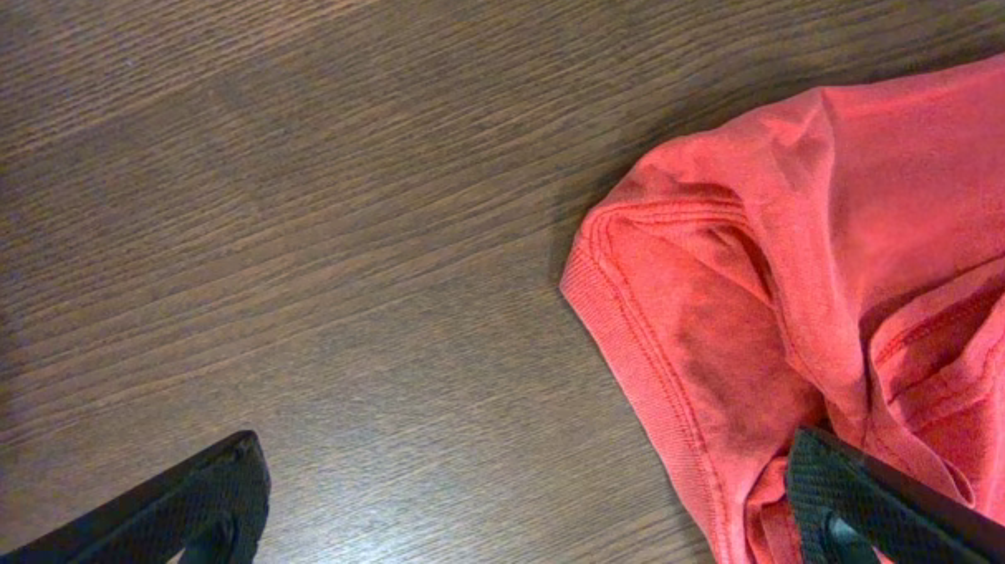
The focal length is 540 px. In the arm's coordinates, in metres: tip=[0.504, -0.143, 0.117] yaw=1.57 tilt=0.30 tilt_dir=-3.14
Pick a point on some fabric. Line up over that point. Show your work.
Fabric: at (812, 280)
Going straight down, the gripper lands at: (528, 305)
Error right in the picture ≈ 0.100 m
Error up in the picture ≈ 0.015 m
Picture right, in the arm's axes = (cos(yaw), sin(yaw)) = (cos(1.57), sin(1.57)) = (0.001, 1.000)
Picture up, in the arm's axes = (-sin(yaw), cos(yaw)) = (-1.000, 0.001)
Move = error right × picture right + error up × picture up = 0.100 × (0.001, 1.000) + 0.015 × (-1.000, 0.001) = (-0.015, 0.100) m
New position = tip + move = (0.504, -0.143) + (-0.015, 0.100) = (0.489, -0.043) m
Length of the move = √((-0.015)² + 0.100²) = 0.101 m
Lined up before the move (within 0.02 m)? 0.101 ≥ 0.02, so no
